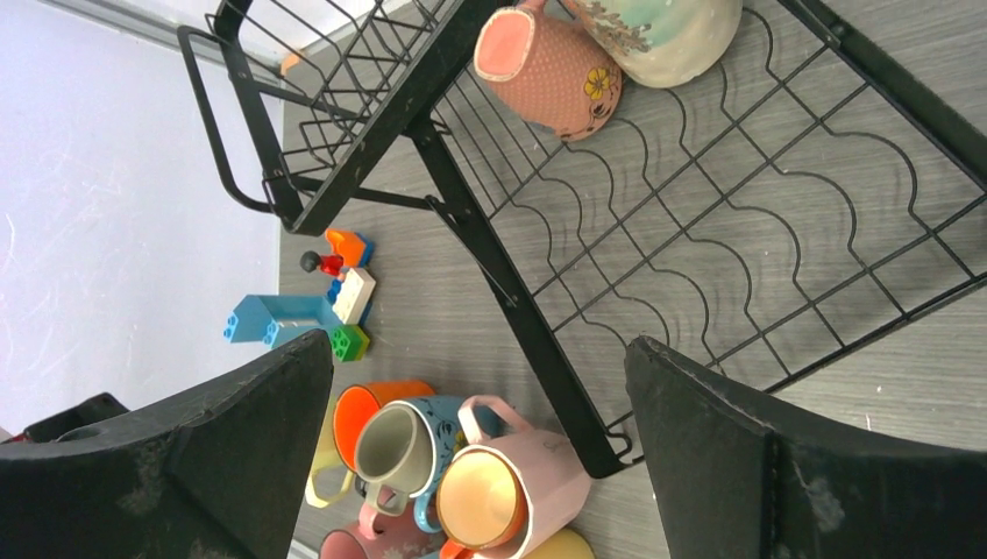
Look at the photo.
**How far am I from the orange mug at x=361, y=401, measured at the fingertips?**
0.397 meters.

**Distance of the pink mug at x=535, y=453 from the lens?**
0.377 meters.

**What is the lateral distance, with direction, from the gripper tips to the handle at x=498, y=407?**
0.013 meters to the right.

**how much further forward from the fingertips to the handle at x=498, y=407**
0.109 meters.

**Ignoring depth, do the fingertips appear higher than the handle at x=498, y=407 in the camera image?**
Yes.

